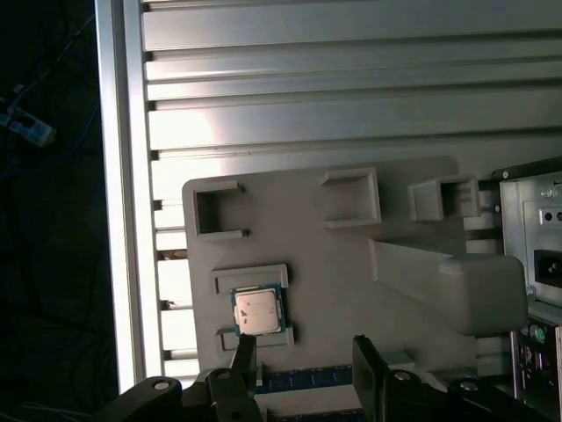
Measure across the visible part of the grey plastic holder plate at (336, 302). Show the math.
Actual size ≈ 15.4 cm
Edge pixels: (319, 168), (337, 364)
Apparent size = √((337 - 319)² + (364 - 168)²) = 197 px
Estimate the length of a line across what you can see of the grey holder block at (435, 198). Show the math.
Actual size ≈ 4.9 cm
Edge pixels: (409, 202), (478, 193)
Apparent size = √((478 - 409)² + (202 - 193)²) = 70 px
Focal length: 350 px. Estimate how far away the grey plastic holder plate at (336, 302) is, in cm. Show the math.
Depth = focal length × actual size / apparent size = 350 × 15.4 / 197 = 27.4 cm
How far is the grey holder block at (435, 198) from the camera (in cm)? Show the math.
Depth = focal length × actual size / apparent size = 350 × 4.9 / 70 = 24.5 cm
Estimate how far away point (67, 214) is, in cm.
108.0
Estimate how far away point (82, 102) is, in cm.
109.4
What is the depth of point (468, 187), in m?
0.24
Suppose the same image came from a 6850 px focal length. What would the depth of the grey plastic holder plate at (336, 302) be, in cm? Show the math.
Depth = focal length × actual size / apparent size = 6850 × 15.4 / 197 = 535.5 cm
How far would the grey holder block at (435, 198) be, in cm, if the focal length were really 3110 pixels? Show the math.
Depth = focal length × actual size / apparent size = 3110 × 4.9 / 70 = 217.7 cm
